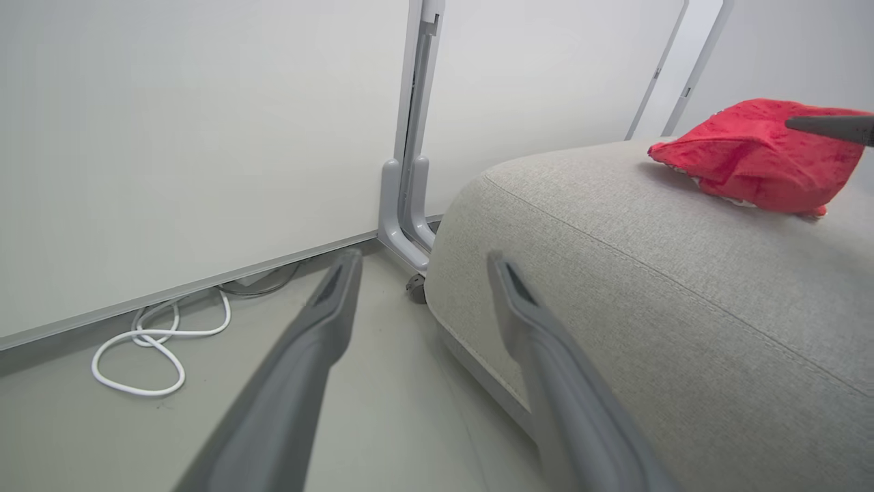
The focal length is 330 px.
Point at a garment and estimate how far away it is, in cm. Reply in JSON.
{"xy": [751, 157], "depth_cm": 31.3}
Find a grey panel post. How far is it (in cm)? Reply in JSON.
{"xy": [410, 171], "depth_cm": 72.1}
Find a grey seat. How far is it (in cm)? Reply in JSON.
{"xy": [649, 287], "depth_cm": 27.7}
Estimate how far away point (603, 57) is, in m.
0.963
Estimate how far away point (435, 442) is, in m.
0.460
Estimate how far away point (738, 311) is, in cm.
24.4
